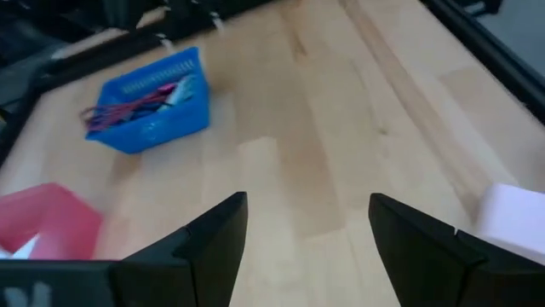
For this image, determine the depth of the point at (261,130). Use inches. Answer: The camera is 13.1 in from the point at (261,130).
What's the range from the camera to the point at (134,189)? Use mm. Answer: Its depth is about 340 mm.
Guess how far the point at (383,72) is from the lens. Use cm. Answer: About 32.7 cm.
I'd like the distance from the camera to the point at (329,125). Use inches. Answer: It's about 12.1 in away.
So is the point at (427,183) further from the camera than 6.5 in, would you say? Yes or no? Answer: yes
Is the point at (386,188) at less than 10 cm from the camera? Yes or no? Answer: no
